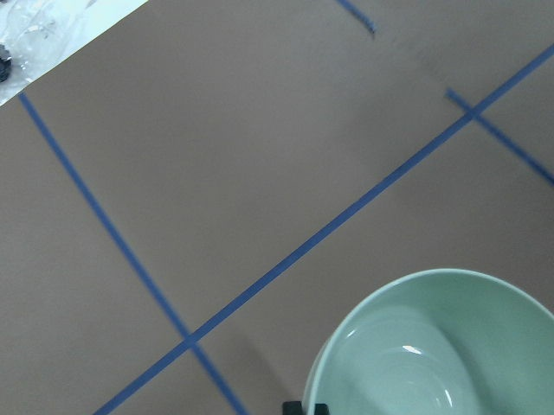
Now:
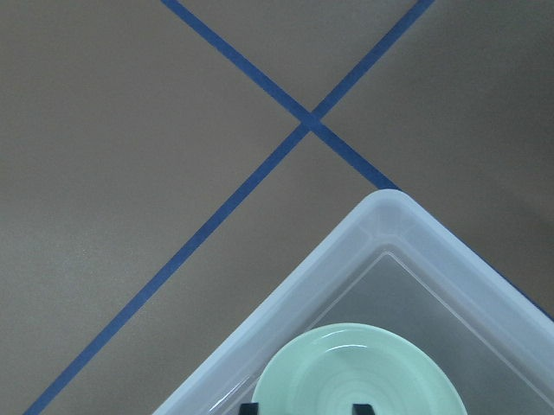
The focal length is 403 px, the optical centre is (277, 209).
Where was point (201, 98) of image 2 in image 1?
[110, 303]
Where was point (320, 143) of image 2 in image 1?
[190, 362]
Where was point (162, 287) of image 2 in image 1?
out of view
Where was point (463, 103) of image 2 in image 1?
[291, 354]
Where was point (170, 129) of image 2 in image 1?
[82, 323]
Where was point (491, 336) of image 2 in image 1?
out of view
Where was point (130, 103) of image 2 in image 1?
[54, 293]
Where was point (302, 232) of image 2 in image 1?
out of view
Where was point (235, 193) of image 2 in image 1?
[122, 390]
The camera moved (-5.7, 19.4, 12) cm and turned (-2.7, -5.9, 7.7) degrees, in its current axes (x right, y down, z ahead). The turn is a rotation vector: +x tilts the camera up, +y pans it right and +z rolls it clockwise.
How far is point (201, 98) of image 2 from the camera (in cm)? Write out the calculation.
In image 1: (110, 303)
Lens distortion: small
Corrected for the turn = (110, 303) rotated by (2.7, 5.9, -7.7) degrees = (170, 298)
Shift in y = 298 − 98 = 200 px
Pixels from centre = 298 − 209 = 89 px
Depth = (focal length × move down − pixels from centre × move ahead) ÷ shift = (403 × 19.4 − 89 × 12) ÷ 200 = (7818.2 − 1068) ÷ 200 = 6750.2 ÷ 200 = 33.8 cm
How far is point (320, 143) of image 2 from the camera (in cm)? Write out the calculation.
In image 1: (190, 362)
Lens distortion: small
Corrected for the turn = (190, 362) rotated by (2.7, 5.9, -7.7) degrees = (253, 346)
Shift in y = 346 − 143 = 203 px
Pixels from centre = 346 − 209 = 137 px
Depth = (focal length × move down − pixels from centre × move ahead) ÷ shift = (403 × 19.4 − 137 × 12) ÷ 203 = (7818.2 − 1644) ÷ 203 = 6174.2 ÷ 203 = 30.4 cm
